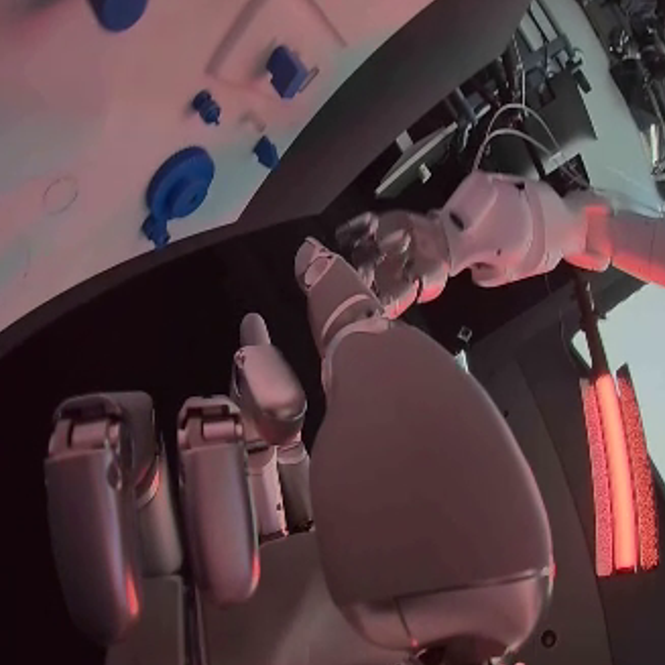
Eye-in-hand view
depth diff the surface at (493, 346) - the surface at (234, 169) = 2333 millimetres
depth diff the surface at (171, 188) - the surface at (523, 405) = -1564 millimetres
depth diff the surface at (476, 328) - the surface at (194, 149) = 2653 millimetres
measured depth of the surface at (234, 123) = 197 millimetres
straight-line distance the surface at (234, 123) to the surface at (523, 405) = 2247 millimetres
